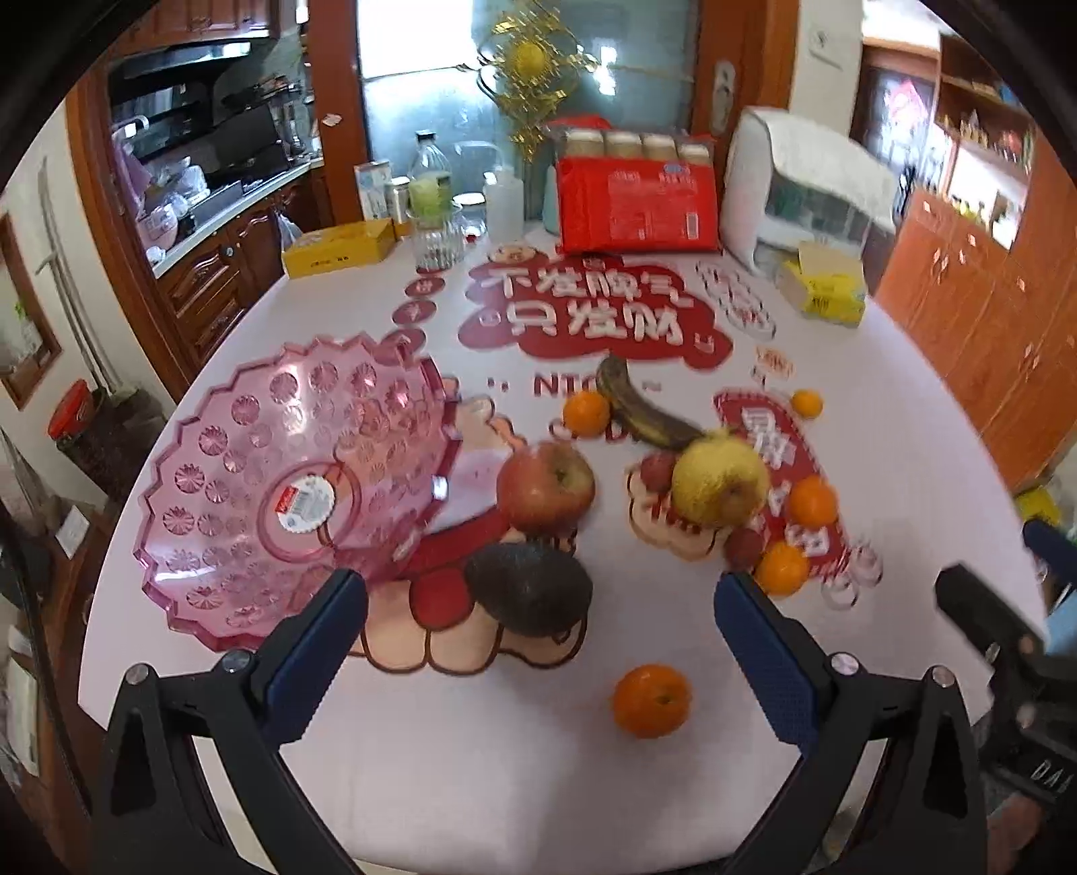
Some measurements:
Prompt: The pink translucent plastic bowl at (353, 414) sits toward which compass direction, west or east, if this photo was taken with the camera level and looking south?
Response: East.

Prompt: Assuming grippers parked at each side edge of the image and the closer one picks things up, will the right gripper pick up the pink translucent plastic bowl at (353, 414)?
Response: No.

